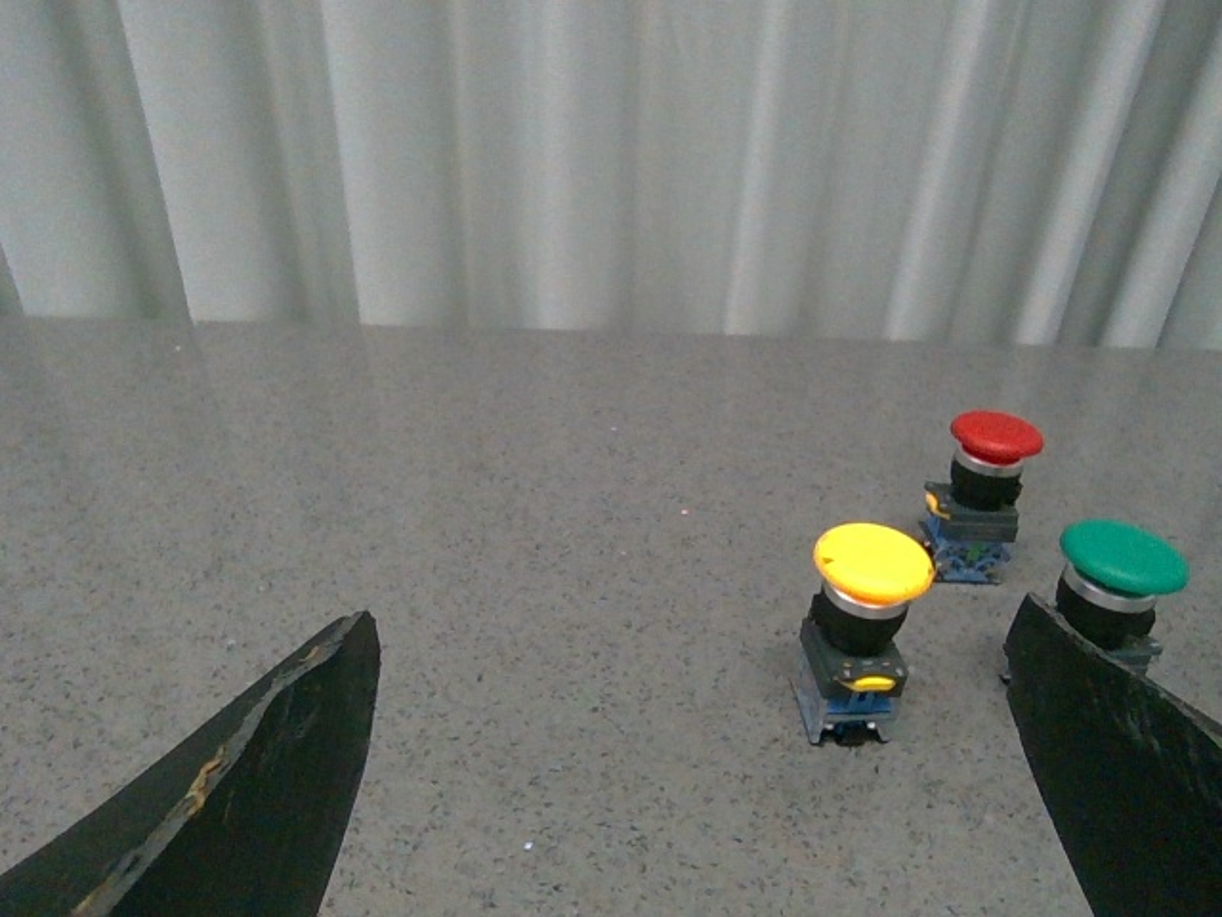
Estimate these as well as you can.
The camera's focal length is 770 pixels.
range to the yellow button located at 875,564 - 25 cm.
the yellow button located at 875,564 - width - 4 cm.
